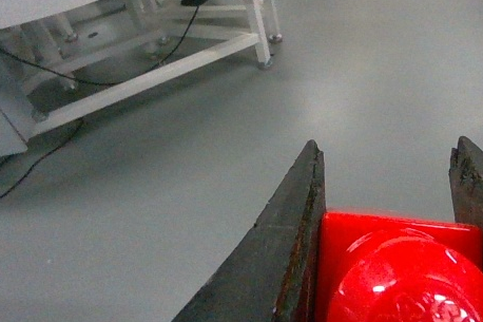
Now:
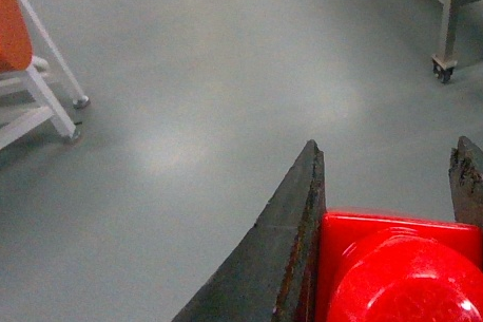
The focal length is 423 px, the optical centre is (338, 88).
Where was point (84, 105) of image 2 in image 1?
[277, 41]
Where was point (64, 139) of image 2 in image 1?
[259, 65]
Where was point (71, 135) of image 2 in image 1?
[265, 63]
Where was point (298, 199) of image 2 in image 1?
on the gripper
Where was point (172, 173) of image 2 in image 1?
[341, 117]
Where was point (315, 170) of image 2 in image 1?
on the gripper
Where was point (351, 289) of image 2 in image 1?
on the gripper
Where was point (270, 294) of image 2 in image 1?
on the gripper
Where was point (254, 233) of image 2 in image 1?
on the gripper
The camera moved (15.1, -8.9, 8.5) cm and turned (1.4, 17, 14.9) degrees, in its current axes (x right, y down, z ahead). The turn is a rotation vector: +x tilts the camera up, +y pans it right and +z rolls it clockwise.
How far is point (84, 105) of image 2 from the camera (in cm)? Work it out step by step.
In image 1: (277, 41)
Lens distortion: small
With the camera's turn undone = (277, 41) rotated by (-1.4, -17, -14.9) degrees = (131, 84)
Parallax in x = 131 - 84 = 47 px
Pixels from centre = 131 - 338 = -207 px
Depth = (focal length * move right - pixels from centre * move ahead) / parallax = (423 * 15.1 - (-207) * 8.5) / 47 = (6387.3 - (-1759.5)) / 47 = 8146.8 / 47 = 173.3 cm
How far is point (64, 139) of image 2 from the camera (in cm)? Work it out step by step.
In image 1: (259, 65)
Lens distortion: small
With the camera's turn undone = (259, 65) rotated by (-1.4, -17, -14.9) degrees = (116, 114)
Parallax in x = 116 - 64 = 52 px
Pixels from centre = 116 - 338 = -222 px
Depth = (focal length * move right - pixels from centre * move ahead) / parallax = (423 * 15.1 - (-222) * 8.5) / 52 = (6387.3 - (-1887)) / 52 = 8274.3 / 52 = 159.1 cm
